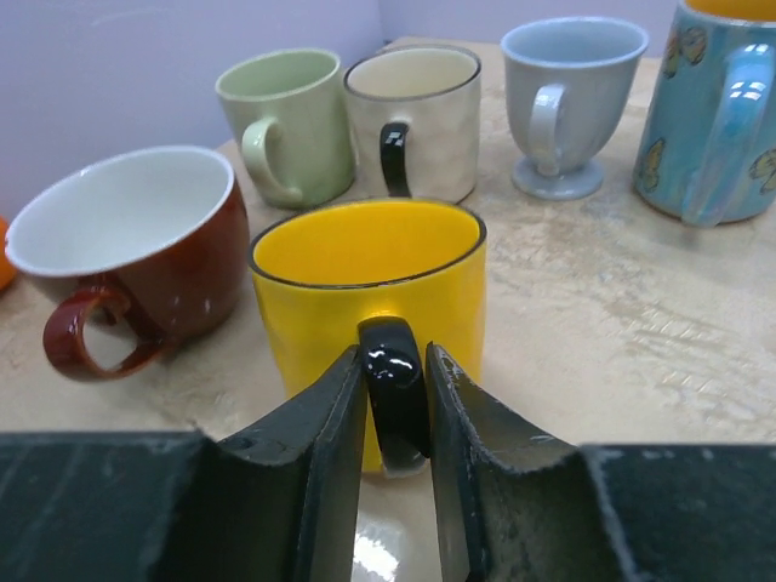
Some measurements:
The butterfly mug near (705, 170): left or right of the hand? From what I can see, right.
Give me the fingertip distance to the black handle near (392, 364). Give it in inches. roughly 1.0 in
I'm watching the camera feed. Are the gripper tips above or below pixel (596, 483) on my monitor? The gripper tips appear above pixel (596, 483) in the picture.
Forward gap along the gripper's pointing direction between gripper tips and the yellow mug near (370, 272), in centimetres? About 6.7 cm, forward only.
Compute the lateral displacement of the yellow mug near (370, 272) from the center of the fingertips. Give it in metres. Should be 0.011 m to the left.
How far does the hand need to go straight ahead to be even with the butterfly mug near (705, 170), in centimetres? Approx. 11.6 cm.
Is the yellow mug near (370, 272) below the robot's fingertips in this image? Nope.
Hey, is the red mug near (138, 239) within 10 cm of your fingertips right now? nope
